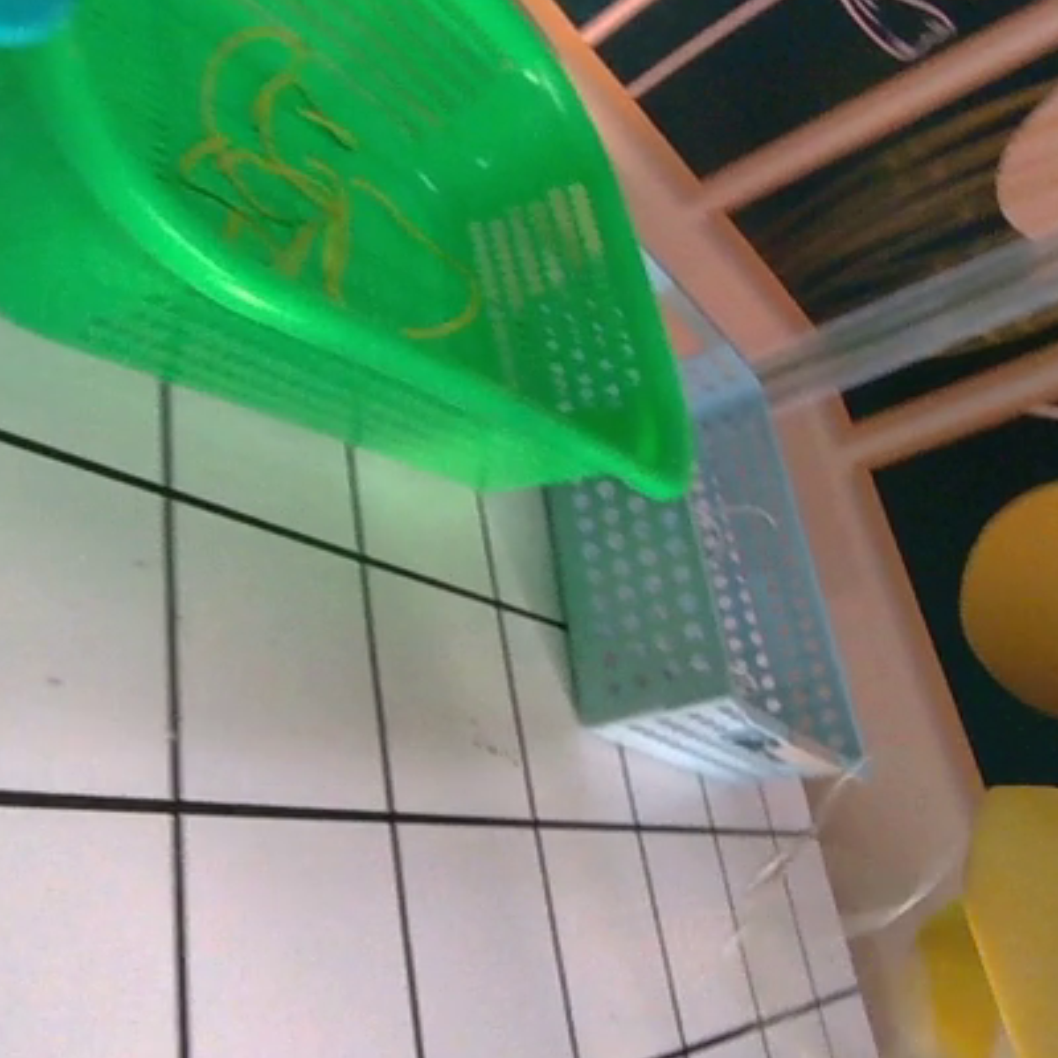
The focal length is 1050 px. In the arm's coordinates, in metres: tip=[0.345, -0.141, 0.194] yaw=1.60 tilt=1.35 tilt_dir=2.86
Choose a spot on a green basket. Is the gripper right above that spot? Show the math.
Green basket: at (477, 411)
Where the gripper would land: left of the picture
Gap right in the picture ≈ 0.128 m
Gap up in the picture ≈ 0.203 m
Picture right, in the arm's axes = (cos(yaw), sin(yaw)) = (cos(1.60), sin(1.60)) = (-0.029, 1.000)
Picture up, in the arm's axes = (-sin(yaw), cos(yaw)) = (-1.000, -0.029)
Move = gap right × picture right + gap up × picture up = 0.128 × (-0.029, 1.000) + 0.203 × (-1.000, -0.029) = (-0.207, 0.122) m
Target = tip + move = (0.345, -0.141) + (-0.207, 0.122) = (0.138, -0.019) m
Length of the move = √((-0.207)² + 0.122²) = 0.240 m
Lined up (within 0.02 m)? 0.240 ≥ 0.02, so no
